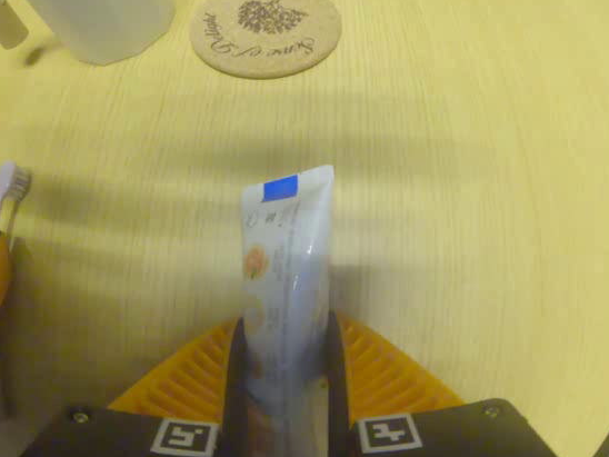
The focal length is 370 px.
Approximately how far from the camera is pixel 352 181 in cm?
16.4

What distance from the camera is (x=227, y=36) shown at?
0.178 metres

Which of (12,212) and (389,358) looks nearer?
(389,358)

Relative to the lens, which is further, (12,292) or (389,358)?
(12,292)

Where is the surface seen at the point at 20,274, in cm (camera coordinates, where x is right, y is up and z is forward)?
(-15.1, -3.4, 14.7)

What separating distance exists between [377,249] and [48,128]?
0.651 ft

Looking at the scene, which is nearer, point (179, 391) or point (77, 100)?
point (179, 391)

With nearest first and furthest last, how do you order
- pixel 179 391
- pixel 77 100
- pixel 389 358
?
pixel 179 391, pixel 389 358, pixel 77 100

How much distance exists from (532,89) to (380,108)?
112 mm

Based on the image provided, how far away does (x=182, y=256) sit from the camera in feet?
0.503

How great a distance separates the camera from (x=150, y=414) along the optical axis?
0.265 feet

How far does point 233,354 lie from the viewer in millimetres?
121

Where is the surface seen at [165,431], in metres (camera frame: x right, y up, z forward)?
(-0.032, -0.058, 0.070)

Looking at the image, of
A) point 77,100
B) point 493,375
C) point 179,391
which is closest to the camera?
point 179,391

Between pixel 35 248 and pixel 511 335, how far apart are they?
0.811ft

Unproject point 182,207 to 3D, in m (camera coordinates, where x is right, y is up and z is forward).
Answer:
(-0.056, 0.010, 0.158)

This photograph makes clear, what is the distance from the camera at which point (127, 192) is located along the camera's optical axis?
0.158 meters

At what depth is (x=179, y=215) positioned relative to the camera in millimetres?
157

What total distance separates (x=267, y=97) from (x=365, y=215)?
0.278ft

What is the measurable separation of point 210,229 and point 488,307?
0.137m

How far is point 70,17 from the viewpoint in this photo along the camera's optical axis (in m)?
0.124

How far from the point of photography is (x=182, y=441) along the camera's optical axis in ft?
0.220

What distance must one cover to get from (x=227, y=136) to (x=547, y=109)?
196 mm
